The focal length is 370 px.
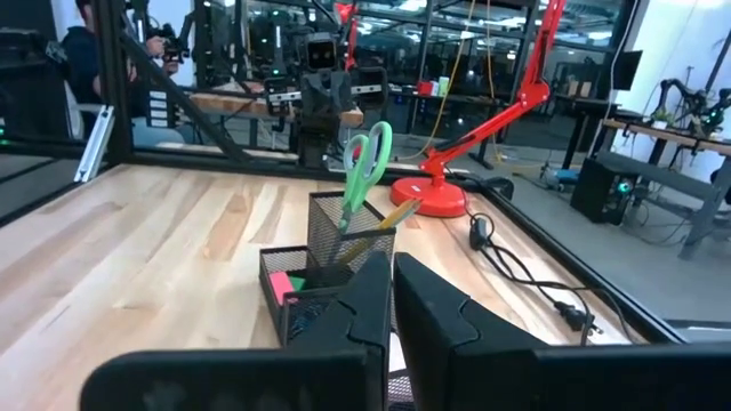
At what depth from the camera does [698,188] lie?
263.2 centimetres

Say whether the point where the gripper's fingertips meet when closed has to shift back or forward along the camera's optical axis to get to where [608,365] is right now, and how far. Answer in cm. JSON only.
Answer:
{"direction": "back", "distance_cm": 7.4}

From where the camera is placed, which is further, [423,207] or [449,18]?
[449,18]

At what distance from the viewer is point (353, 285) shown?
8.1 centimetres

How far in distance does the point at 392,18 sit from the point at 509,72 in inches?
56.09

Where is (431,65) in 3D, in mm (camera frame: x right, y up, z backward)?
(727, 1527, -4073)

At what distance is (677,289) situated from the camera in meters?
2.138

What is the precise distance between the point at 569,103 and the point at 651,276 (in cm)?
196.3

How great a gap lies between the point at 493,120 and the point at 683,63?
13.829ft

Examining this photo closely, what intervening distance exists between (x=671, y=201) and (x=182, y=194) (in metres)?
4.044

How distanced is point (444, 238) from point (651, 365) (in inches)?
21.42

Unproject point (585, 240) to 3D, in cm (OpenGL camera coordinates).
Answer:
(158.7, -25.4, -266.3)

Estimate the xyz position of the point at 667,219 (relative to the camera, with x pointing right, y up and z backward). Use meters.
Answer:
(2.710, -0.132, -3.300)

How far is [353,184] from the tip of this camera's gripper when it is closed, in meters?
0.279

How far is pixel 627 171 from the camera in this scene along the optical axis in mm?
2892

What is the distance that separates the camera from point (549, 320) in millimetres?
404

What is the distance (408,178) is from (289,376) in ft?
2.357

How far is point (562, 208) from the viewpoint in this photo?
10.721 ft

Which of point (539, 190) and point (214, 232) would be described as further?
point (539, 190)

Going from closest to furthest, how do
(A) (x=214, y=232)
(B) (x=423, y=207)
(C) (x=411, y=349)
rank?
(C) (x=411, y=349) → (A) (x=214, y=232) → (B) (x=423, y=207)

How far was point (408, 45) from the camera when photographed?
402.9 centimetres

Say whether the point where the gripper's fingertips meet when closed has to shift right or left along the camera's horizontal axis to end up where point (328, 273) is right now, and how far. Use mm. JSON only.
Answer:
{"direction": "left", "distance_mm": 46}

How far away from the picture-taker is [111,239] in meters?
0.446

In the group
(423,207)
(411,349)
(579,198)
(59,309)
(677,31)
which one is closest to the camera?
(411,349)

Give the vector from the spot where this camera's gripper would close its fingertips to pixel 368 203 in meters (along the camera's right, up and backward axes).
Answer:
(-0.007, 0.020, -0.265)

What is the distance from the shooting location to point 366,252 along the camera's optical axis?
0.324 m

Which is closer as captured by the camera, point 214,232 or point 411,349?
point 411,349
